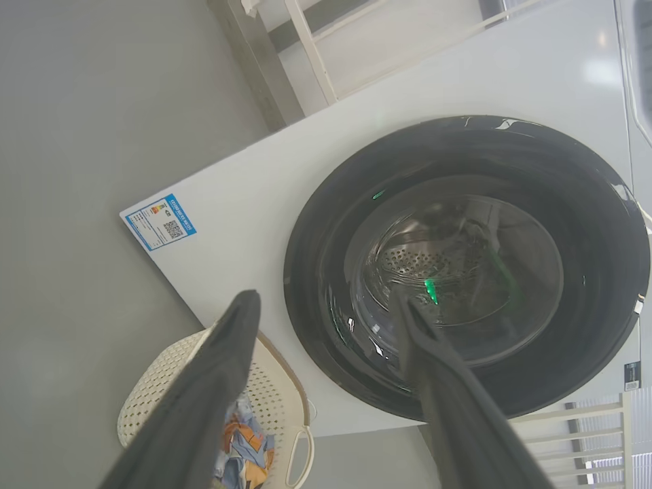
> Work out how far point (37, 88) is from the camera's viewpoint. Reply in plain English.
Relative to the camera, point (37, 88) sits at a depth of 511 millimeters.
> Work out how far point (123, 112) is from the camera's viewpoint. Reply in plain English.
Relative to the camera, point (123, 112) sits at a depth of 656 millimeters.
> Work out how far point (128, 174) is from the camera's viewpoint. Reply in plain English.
Relative to the camera, point (128, 174) sits at a depth of 612 millimeters.
